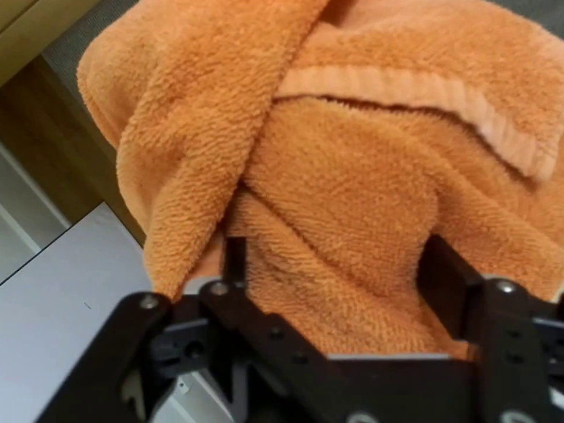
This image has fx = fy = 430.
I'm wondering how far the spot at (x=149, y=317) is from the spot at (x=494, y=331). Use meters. 0.079 m
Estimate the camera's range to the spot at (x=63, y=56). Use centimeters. 99.2 cm
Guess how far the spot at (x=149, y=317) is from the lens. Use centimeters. 10.5 cm
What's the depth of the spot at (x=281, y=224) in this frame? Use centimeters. 16.0 cm
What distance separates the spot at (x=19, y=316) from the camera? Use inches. 26.8 in
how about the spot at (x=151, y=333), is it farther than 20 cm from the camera No
